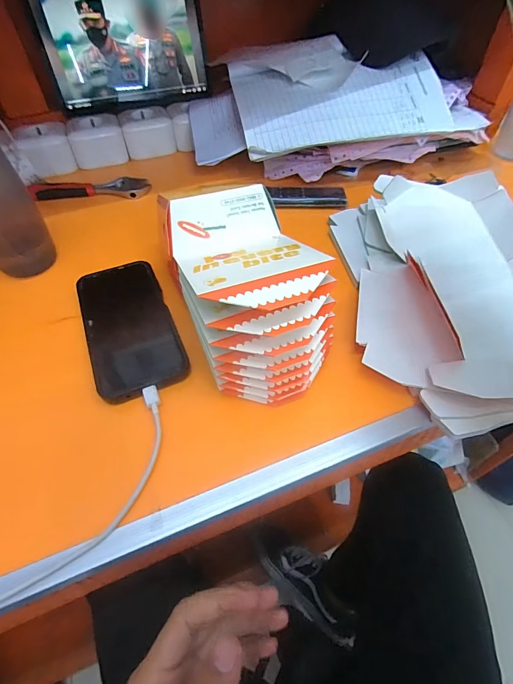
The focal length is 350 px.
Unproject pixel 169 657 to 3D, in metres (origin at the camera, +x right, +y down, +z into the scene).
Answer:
(-0.048, 0.176, 0.197)

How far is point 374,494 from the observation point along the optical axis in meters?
0.523

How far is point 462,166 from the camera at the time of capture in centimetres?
54.0

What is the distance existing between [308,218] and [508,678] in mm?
1320

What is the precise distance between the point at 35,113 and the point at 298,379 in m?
0.601

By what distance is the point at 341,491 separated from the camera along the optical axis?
90.0 cm

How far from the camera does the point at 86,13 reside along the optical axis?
51.0cm

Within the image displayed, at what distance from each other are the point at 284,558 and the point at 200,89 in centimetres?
91.9

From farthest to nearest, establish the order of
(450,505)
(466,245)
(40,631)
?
(40,631) > (450,505) > (466,245)

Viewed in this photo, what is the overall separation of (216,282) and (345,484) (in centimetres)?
81.2

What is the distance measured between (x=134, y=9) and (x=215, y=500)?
68.3 cm

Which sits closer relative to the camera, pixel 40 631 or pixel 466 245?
pixel 466 245

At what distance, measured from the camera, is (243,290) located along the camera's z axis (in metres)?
0.241

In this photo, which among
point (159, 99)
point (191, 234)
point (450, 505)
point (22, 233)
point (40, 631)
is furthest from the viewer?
point (40, 631)

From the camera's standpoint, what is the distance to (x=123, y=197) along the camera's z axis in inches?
19.81

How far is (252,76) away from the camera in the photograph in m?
0.530

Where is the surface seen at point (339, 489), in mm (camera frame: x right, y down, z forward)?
(212, 378, 905)

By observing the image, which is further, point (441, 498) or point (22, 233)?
point (441, 498)

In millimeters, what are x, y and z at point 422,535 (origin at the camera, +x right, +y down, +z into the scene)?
(225, 263, 479)

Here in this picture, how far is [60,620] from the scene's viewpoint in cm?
71.0

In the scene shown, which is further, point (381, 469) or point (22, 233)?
point (381, 469)

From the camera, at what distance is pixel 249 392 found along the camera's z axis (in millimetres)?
297

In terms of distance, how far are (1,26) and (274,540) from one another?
3.415ft
